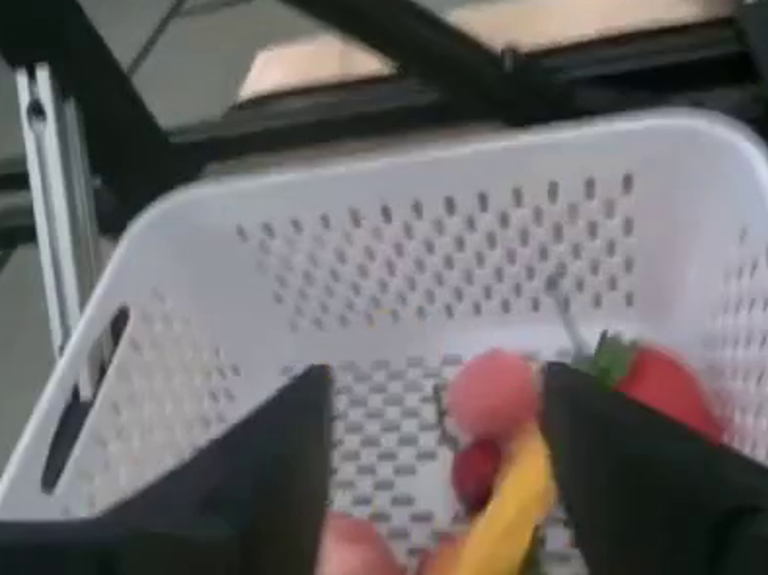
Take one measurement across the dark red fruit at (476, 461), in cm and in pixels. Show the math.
Physical size ~ 2.2 cm
Opposite edges: (462, 505), (484, 438)
Size in pixels = sqrt((484 - 462)**2 + (505 - 438)**2) = 71 px
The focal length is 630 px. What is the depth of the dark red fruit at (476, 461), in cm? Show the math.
Distance from the camera = focal length * physical size / size in pixels = 630 * 2.2 / 71 = 19.5 cm
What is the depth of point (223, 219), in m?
0.224
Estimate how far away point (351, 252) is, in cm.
22.8
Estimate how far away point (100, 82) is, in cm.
28.8
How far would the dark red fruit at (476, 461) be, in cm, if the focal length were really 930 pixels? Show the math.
Distance from the camera = focal length * physical size / size in pixels = 930 * 2.2 / 71 = 28.8 cm
